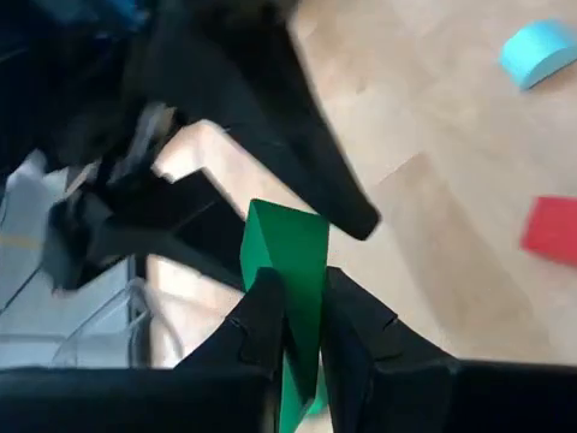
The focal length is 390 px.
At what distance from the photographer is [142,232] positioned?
0.462 ft

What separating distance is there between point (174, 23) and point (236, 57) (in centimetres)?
1.8

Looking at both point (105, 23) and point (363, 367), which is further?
point (105, 23)

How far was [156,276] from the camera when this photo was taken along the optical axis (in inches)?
18.83

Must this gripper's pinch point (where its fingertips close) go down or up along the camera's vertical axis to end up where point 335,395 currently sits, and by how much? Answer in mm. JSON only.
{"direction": "down", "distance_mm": 17}

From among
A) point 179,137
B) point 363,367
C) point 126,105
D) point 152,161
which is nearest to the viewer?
point 363,367

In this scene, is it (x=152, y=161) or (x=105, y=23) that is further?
(x=152, y=161)

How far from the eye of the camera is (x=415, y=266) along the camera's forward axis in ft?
0.86

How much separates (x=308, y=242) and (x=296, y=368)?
3.7cm

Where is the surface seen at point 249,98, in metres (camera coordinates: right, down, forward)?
(-0.010, -0.031, 0.101)

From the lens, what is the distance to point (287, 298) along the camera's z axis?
9.1 cm

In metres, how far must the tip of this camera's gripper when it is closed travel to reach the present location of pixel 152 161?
0.08

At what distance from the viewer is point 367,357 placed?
63 mm

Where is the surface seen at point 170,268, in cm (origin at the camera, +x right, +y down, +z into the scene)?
(-14.5, 6.4, 46.6)

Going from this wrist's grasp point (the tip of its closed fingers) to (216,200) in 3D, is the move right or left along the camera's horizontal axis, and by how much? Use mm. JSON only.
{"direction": "left", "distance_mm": 33}

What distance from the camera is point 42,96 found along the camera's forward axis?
11.5 cm

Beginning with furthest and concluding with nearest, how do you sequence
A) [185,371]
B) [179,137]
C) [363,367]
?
[179,137] → [363,367] → [185,371]

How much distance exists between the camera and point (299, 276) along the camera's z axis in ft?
0.31

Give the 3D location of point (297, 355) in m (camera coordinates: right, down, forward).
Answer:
(0.002, 0.030, 0.083)

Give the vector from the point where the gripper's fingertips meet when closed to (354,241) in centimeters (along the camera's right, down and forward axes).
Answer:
(4.7, -0.1, 19.3)

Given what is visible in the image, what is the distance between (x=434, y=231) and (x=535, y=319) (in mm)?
76

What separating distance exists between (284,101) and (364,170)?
0.21 meters

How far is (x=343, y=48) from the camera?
1.254 ft

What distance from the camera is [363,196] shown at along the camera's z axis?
11.7cm

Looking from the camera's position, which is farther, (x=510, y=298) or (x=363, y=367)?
(x=510, y=298)

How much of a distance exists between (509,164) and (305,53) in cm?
25.2
